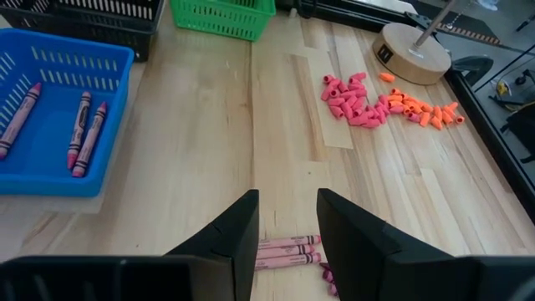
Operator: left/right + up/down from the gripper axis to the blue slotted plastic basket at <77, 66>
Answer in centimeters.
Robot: It's 20.5 centimeters to the left and 4.1 centimeters up.
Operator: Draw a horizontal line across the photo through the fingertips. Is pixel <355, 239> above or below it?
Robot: In the photo, pixel <355, 239> is below the fingertips.
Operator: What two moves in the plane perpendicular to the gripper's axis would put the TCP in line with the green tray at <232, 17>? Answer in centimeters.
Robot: To line the gripper up with the green tray at <232, 17> in its own frame, it should move 6.0 centimeters to the left and 10.0 centimeters up.
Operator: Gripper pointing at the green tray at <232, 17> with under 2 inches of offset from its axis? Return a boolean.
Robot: False
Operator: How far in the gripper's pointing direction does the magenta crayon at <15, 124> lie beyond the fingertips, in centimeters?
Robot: 14.4 centimeters more.
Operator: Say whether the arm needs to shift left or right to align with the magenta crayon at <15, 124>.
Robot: For the magenta crayon at <15, 124>, it's left.
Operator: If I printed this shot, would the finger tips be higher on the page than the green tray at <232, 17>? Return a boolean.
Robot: False.
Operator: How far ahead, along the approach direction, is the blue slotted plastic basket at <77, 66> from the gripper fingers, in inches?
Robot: Approximately 7.6 inches.
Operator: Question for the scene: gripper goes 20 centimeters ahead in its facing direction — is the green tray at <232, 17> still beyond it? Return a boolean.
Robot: True
